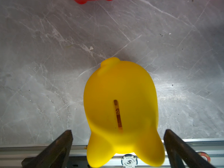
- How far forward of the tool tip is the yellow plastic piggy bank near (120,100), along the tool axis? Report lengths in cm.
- 1.3 centimetres
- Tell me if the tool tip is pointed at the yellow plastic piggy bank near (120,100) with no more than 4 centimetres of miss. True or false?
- true
